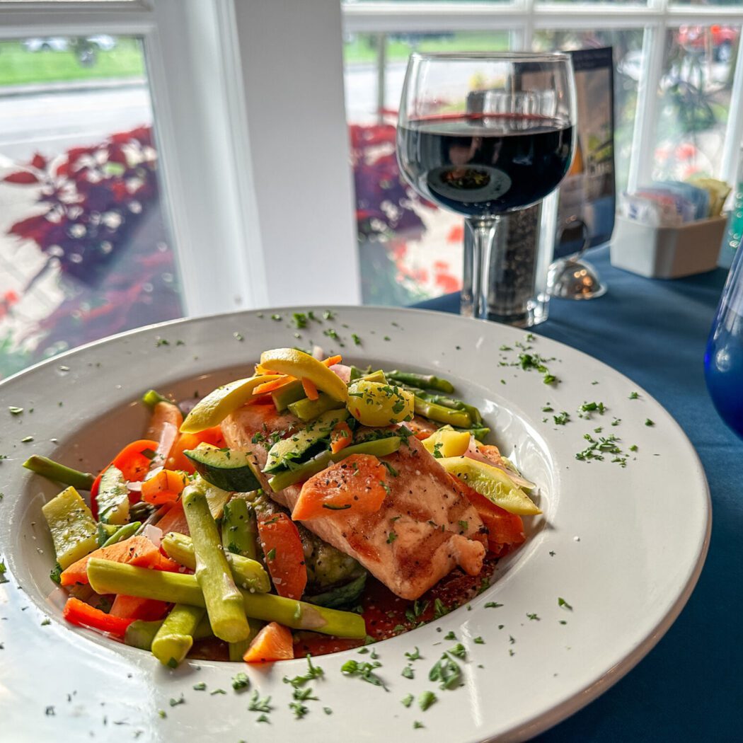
> Verify: width of the grilled salmon fillet > 3 cm? Return a boolean.
true
> How long is the asparagus spear at pixel (193, 597), measured along its longest visible side (cm)? Roughly is fine.
11
> For a two-finger grasp, how wide is the wine glass at pixel (485, 141) (cm)? Roughly is fine.
9
> How far is the grilled salmon fillet at pixel (401, 512) to the wine glass at pixel (485, 141) (cm)? Roughly is fine.
21
